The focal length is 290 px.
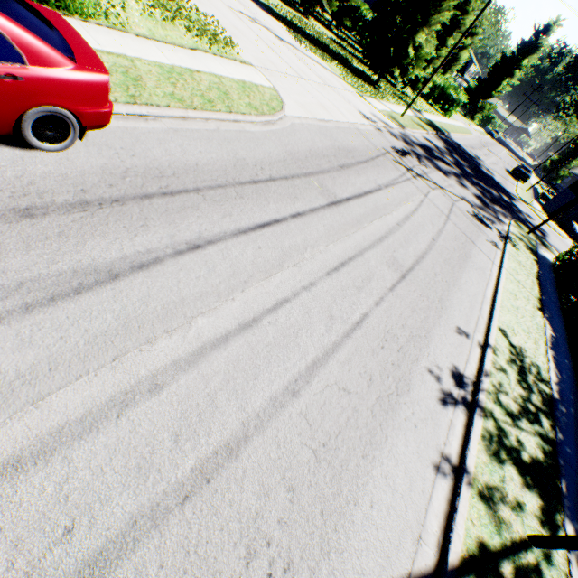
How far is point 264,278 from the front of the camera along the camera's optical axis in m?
4.97

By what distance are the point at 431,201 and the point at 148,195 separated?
38.7ft

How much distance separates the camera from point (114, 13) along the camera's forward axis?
26.2ft

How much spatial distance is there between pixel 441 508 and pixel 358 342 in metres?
2.59

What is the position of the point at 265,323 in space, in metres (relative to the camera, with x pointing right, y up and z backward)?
(-0.37, -0.53, -4.43)

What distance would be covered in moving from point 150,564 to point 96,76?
18.9 ft

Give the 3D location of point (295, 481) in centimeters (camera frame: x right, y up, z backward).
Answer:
(8, -224, -335)

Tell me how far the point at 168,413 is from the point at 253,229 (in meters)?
3.55

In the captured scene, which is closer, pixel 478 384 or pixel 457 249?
pixel 478 384

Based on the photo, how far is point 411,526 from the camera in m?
3.75

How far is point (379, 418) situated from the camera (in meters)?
4.48

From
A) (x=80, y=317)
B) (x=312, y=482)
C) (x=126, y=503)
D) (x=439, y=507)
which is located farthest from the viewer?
(x=439, y=507)

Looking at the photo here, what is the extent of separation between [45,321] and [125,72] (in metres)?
6.18

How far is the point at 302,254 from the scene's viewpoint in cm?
589

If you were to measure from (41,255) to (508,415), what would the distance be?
849 centimetres

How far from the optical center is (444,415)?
17.2 ft

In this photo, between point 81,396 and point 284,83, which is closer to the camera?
point 81,396

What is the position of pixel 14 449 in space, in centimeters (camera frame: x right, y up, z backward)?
(-229, -134, -241)

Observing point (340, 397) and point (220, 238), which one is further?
point (220, 238)

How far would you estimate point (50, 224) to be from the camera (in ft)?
12.0

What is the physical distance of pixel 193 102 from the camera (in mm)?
7086

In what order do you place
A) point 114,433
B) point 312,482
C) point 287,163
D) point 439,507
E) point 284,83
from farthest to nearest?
point 284,83 → point 287,163 → point 439,507 → point 312,482 → point 114,433

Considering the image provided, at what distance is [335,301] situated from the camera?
219 inches
